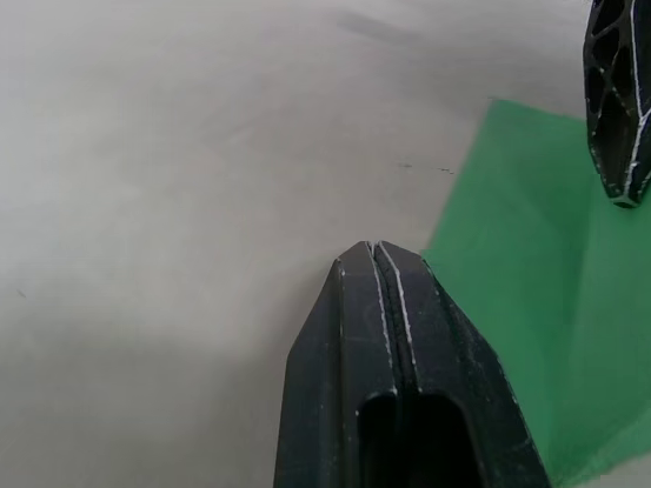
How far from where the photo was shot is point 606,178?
0.321 ft

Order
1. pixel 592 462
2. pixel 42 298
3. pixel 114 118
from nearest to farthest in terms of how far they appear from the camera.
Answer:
pixel 592 462 → pixel 42 298 → pixel 114 118

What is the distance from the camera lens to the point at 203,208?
10.9 centimetres

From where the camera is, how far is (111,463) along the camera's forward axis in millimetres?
76

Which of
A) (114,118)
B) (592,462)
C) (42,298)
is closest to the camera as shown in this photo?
(592,462)

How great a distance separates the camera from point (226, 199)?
11.1 cm

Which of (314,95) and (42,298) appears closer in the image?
(42,298)

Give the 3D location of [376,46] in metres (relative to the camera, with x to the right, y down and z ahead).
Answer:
(0.018, -0.070, 0.161)

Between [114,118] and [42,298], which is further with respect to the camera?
[114,118]

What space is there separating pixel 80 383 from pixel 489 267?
85 mm

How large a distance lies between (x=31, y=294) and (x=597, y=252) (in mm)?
120

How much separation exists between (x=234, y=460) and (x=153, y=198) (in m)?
0.06

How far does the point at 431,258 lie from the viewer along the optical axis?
0.10m

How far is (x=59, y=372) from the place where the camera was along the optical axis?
0.08 meters

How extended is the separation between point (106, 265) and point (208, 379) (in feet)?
0.11

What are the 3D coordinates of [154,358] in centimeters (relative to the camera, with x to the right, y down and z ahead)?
(-3.2, 2.1, 8.7)

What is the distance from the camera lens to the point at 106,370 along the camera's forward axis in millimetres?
85

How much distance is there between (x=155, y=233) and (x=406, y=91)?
0.294 feet

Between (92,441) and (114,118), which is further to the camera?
(114,118)

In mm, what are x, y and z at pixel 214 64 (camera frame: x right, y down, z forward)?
(-34, -56, 143)

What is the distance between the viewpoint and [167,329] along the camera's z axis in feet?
0.30

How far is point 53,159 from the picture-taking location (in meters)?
0.11

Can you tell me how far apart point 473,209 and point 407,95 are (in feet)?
0.16
